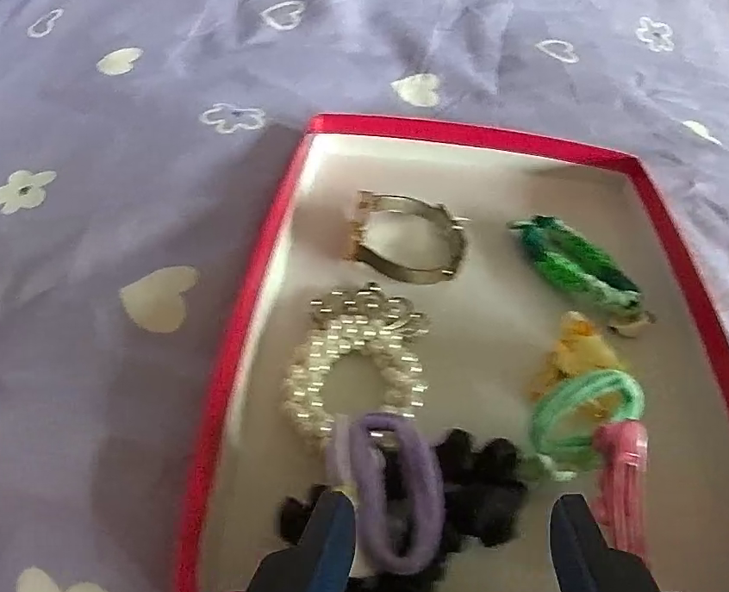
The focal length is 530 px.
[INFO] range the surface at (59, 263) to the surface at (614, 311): 277 mm
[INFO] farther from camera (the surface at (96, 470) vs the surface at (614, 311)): The surface at (614, 311)
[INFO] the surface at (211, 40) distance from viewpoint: 397 mm
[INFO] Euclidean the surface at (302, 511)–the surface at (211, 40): 388 mm
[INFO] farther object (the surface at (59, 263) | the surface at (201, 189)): The surface at (201, 189)
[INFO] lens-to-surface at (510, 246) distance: 274 mm
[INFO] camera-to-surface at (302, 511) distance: 152 mm
